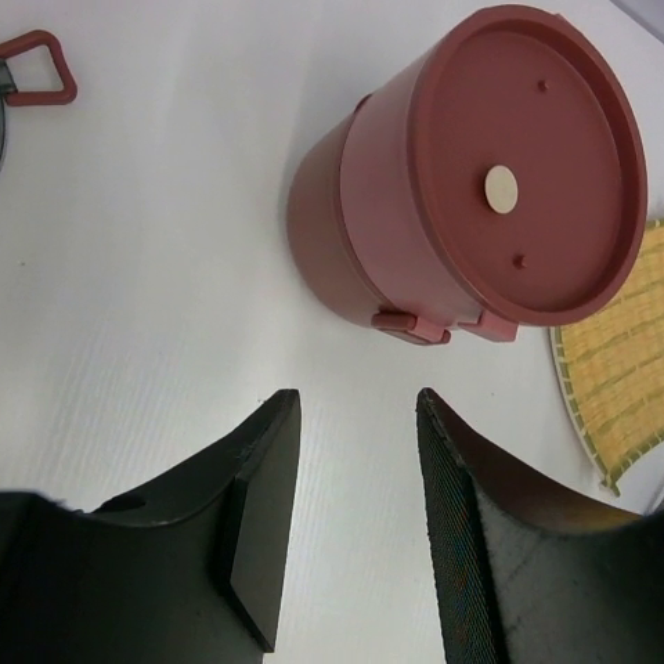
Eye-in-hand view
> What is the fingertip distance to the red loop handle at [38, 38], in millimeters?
~281 millimeters.
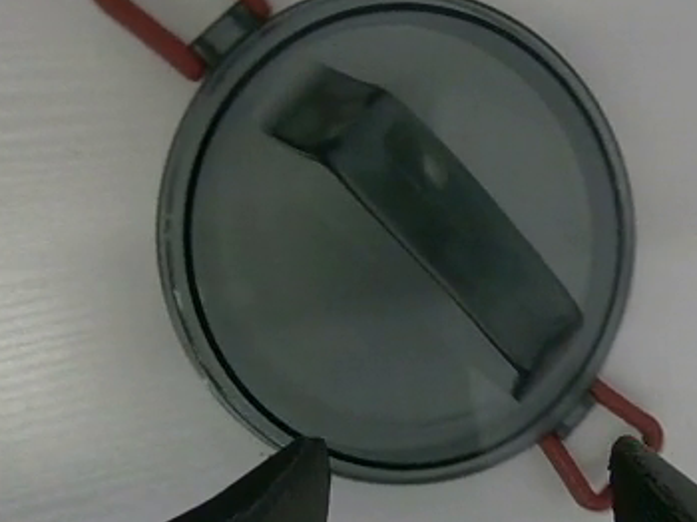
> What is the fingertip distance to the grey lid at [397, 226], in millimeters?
~66 millimeters.
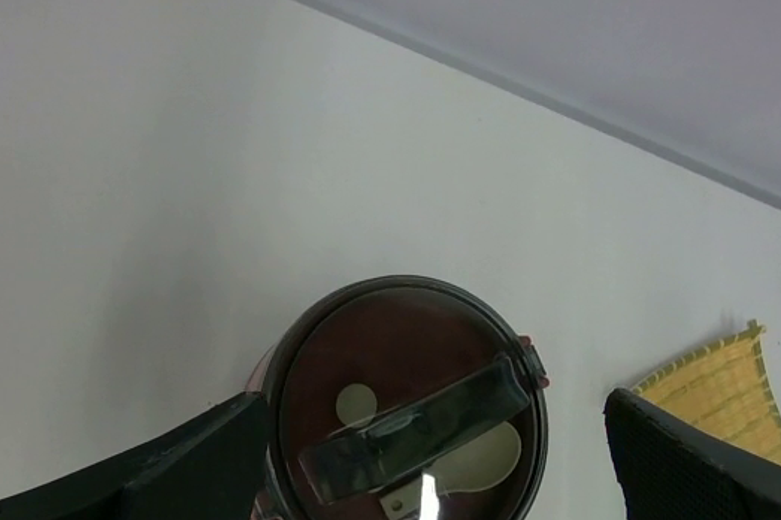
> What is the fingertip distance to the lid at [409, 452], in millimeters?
~101 millimeters.
